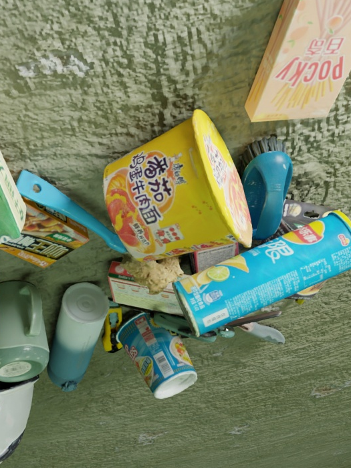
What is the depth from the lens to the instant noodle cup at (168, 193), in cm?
60.9
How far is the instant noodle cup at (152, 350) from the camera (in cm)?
91.7
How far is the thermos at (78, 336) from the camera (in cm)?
88.5
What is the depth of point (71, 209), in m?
0.67
